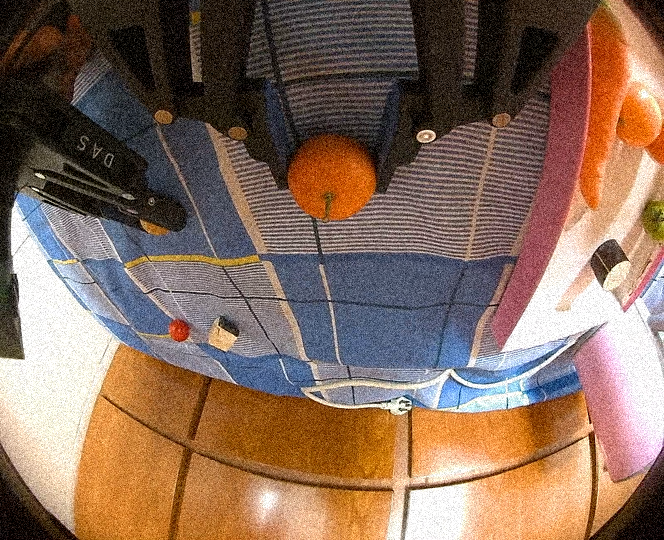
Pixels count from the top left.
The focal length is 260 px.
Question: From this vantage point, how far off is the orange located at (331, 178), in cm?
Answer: 9.3 centimetres

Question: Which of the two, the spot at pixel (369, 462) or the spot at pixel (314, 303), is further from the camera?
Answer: The spot at pixel (369, 462)

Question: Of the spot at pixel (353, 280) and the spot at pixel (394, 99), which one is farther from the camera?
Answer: The spot at pixel (353, 280)

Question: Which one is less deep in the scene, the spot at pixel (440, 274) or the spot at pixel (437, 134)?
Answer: The spot at pixel (437, 134)

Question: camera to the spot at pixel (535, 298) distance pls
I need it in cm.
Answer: 11.5 centimetres

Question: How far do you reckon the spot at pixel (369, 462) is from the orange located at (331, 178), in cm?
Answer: 40.7 centimetres

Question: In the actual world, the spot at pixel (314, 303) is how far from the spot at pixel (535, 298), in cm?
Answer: 16.0 centimetres

